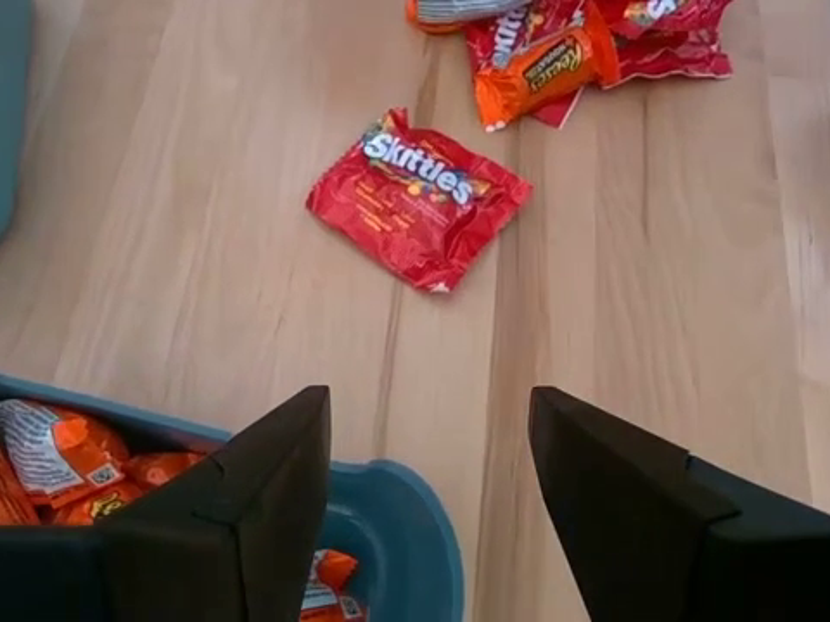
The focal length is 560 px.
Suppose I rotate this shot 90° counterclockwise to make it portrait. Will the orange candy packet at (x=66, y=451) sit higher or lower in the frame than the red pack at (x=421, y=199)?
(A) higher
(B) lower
B
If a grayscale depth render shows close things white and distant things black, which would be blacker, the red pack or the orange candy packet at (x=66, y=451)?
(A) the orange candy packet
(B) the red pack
B
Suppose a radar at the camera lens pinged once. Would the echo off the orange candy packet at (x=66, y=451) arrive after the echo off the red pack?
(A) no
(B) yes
A
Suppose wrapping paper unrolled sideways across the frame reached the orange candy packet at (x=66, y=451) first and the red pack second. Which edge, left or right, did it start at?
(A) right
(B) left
B
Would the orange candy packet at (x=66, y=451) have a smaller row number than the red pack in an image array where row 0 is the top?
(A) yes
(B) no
B
